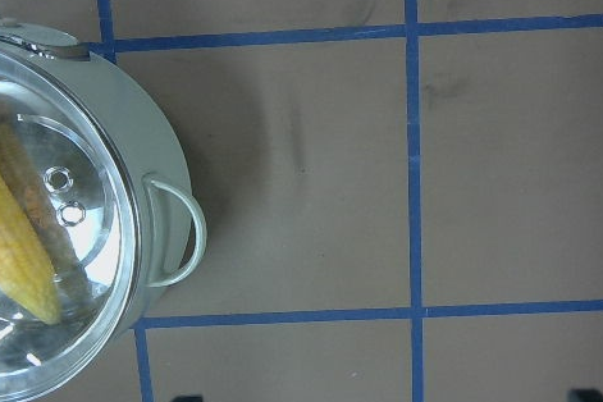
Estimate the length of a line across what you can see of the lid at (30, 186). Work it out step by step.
Real span ≈ 21.1 cm
Edges: (30, 63), (30, 397)
Span in pixels = 397 - 63 = 334 px
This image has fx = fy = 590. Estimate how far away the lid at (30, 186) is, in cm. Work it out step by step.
Depth = focal length × real span / span in pixels = 590 × 21.1 / 334 = 37.3 cm
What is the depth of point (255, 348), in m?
0.52
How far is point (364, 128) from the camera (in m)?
0.48
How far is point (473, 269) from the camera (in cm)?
50.2
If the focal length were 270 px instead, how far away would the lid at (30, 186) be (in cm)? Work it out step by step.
Depth = focal length × real span / span in pixels = 270 × 21.1 / 334 = 17.1 cm
